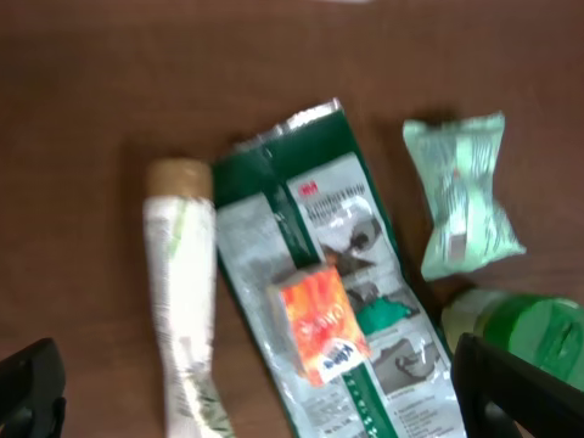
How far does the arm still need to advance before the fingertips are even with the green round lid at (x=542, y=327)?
122 millimeters.
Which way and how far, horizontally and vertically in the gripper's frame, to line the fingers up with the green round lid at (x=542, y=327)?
Right by 179 millimeters, down by 98 millimeters.
